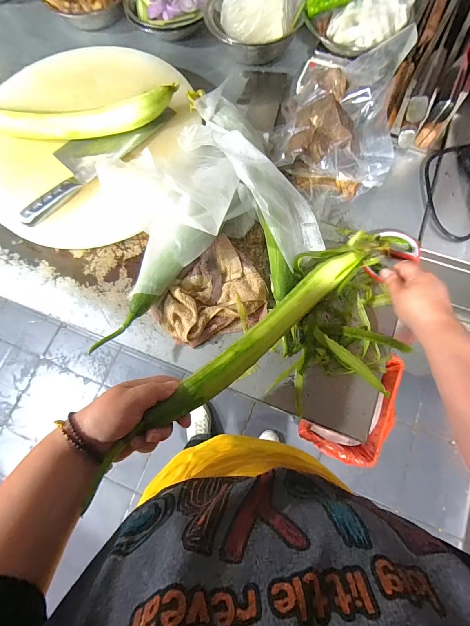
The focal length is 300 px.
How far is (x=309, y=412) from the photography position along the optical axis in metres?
0.436

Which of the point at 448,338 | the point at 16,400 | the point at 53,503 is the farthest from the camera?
the point at 16,400

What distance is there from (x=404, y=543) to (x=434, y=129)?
499 mm

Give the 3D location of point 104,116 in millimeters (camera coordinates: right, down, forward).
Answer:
(-215, -324, 503)

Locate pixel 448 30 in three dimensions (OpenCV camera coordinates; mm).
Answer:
(346, -457, 493)

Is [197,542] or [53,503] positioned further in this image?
[53,503]

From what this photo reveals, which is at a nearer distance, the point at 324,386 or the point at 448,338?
the point at 448,338

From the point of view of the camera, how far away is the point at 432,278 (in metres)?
0.392

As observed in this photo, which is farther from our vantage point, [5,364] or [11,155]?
[5,364]

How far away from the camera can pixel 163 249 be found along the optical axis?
44.9cm

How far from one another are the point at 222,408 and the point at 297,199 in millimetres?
930

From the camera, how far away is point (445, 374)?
13.61 inches

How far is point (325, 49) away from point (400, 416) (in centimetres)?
112.8

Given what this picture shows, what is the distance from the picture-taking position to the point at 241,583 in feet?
0.604

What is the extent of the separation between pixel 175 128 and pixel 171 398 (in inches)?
17.82

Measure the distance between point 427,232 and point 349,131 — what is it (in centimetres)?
25.0

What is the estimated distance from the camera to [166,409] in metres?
0.324

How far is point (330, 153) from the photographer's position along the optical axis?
48.8cm

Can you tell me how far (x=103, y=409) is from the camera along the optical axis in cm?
29.0

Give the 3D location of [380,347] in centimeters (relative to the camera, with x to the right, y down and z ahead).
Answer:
(21.7, 5.1, 45.4)

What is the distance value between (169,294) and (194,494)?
10.78 inches

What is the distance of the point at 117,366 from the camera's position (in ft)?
4.190

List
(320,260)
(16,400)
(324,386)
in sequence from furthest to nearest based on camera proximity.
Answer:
(16,400) > (320,260) > (324,386)
